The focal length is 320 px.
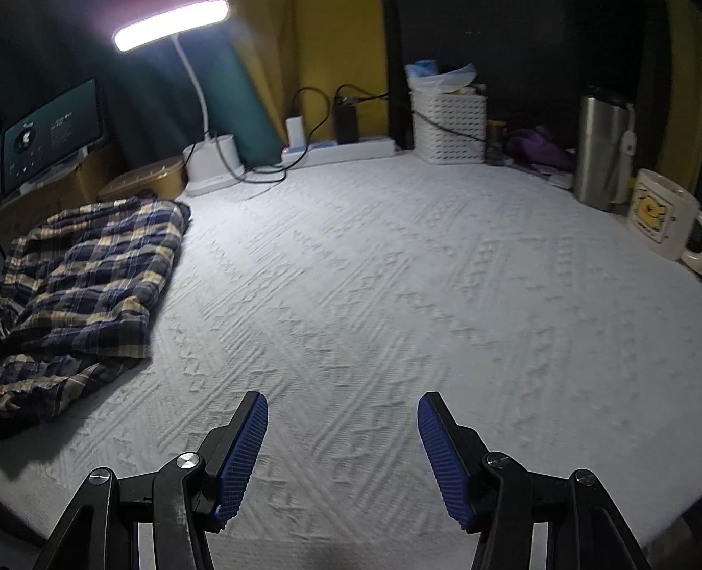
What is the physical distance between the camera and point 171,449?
0.14 meters

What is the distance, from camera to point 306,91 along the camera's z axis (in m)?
0.46

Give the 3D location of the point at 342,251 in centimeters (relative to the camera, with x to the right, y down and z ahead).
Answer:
(-0.7, -2.9, 27.1)

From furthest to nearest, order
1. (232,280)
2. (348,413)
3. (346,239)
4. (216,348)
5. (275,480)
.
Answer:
(346,239), (232,280), (216,348), (348,413), (275,480)

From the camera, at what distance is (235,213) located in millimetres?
365

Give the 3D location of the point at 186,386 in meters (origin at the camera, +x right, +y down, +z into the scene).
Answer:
(-0.104, 0.062, 0.171)

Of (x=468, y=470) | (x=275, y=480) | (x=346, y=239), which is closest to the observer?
(x=468, y=470)

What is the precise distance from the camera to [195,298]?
23.8cm

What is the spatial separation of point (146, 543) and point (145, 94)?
614mm

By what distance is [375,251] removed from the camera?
0.27 meters

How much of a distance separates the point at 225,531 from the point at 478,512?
0.393 ft

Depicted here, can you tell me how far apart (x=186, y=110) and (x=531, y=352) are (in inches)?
23.34

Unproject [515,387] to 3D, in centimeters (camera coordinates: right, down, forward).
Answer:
(9.2, 5.4, 15.1)

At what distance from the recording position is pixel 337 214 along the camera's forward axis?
331 millimetres

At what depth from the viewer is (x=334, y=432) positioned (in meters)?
0.15

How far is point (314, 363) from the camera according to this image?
7.13 inches

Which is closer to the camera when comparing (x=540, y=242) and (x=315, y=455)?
(x=315, y=455)

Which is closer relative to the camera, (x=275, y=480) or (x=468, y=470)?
(x=468, y=470)

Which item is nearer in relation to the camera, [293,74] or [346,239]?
[346,239]

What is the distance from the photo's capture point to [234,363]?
0.604ft

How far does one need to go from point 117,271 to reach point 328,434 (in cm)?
24.8

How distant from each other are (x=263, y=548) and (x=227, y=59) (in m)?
0.54

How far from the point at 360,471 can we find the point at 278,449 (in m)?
0.04
